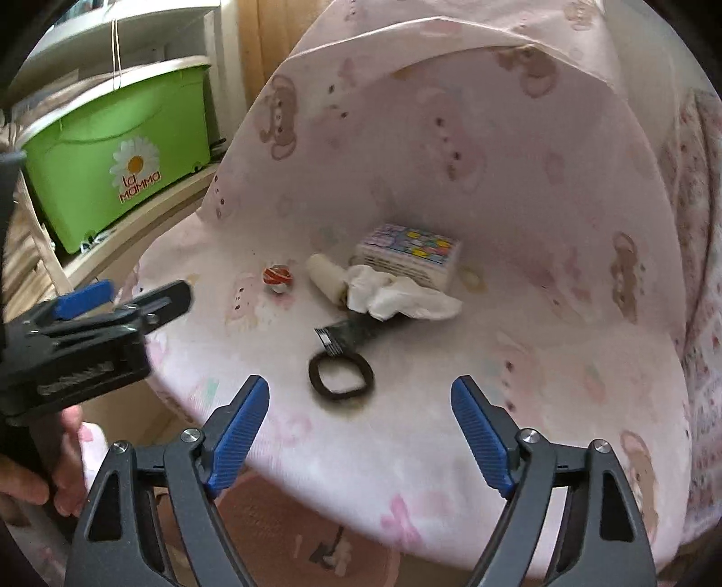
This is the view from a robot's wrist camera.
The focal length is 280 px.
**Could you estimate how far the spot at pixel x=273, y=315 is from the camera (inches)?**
8.0 in

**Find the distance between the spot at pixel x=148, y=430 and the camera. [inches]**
18.6 in

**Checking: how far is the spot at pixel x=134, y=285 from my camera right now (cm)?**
23.3 cm

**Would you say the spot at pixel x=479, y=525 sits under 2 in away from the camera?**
No

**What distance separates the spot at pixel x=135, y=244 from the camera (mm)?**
372 mm

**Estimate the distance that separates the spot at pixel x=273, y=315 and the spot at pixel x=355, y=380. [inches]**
3.3 in

